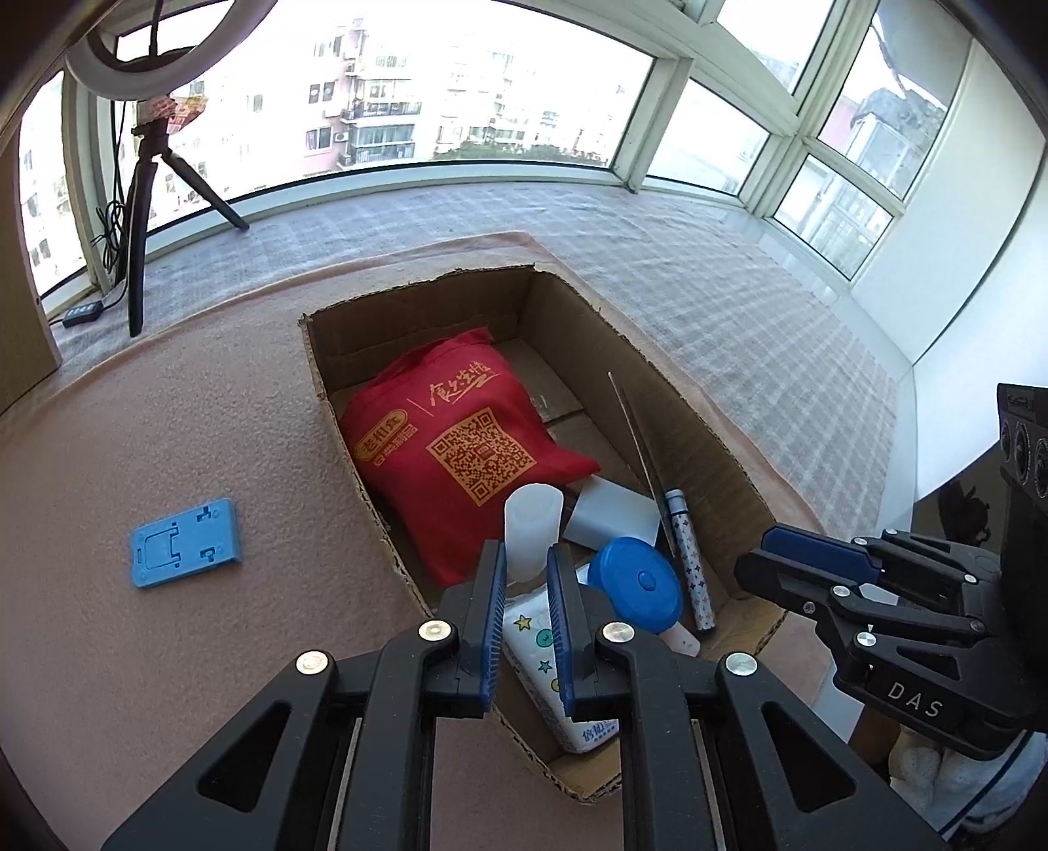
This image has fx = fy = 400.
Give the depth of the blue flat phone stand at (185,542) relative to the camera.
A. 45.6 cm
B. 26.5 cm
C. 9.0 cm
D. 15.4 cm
D.
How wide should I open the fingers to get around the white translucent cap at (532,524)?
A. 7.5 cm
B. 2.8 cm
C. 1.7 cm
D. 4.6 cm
C.
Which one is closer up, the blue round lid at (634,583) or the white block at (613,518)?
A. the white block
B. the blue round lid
B.
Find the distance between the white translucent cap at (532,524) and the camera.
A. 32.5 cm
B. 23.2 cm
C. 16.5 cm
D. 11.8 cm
D.
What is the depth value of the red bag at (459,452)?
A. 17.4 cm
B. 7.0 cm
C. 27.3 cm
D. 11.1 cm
A.
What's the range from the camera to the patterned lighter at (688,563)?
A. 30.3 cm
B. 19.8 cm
B.
